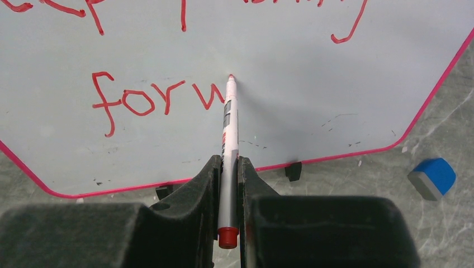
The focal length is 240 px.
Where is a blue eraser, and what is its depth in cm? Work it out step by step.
Location: (431, 177)
Edge pixels: (418, 191), (448, 164)
Size in pixels = sqrt((448 - 418)**2 + (191 - 164)**2) = 40 px
Real size ~ 5.5 cm
Distance from the camera = focal length * real size / size in pixels = 240 * 5.5 / 40 = 33.0 cm
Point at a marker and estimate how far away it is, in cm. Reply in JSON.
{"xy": [227, 224], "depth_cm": 10.6}
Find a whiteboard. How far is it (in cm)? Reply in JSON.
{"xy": [336, 91], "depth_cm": 22.9}
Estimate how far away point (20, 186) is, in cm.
28.1
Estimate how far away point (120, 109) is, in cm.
20.1
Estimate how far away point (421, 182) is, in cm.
32.6
